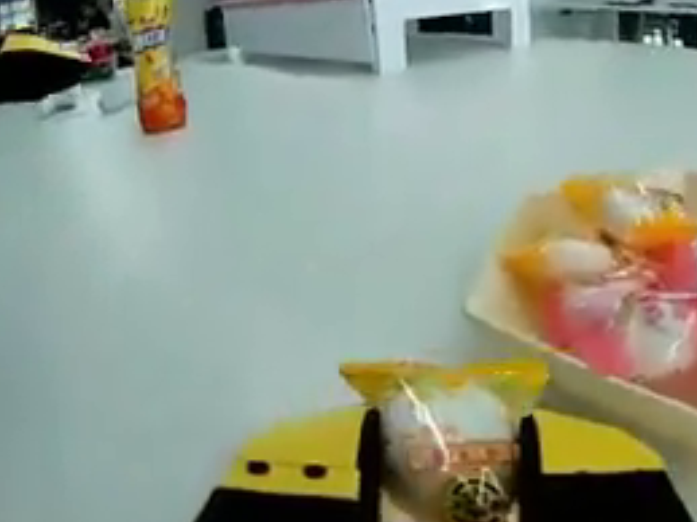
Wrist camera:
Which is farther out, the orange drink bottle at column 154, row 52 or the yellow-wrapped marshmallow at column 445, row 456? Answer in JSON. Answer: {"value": "orange drink bottle"}
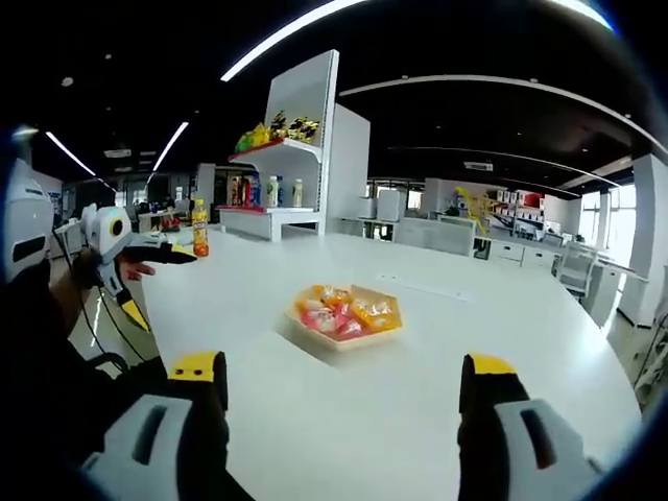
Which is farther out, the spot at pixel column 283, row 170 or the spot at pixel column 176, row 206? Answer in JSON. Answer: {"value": "spot at pixel column 176, row 206"}
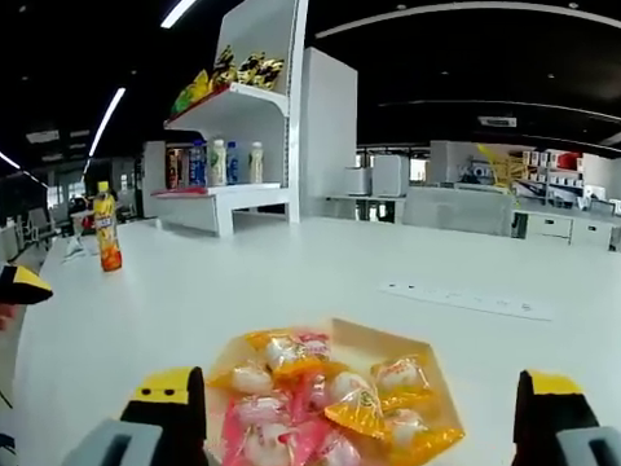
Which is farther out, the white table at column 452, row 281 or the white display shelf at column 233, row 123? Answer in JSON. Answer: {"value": "white display shelf"}
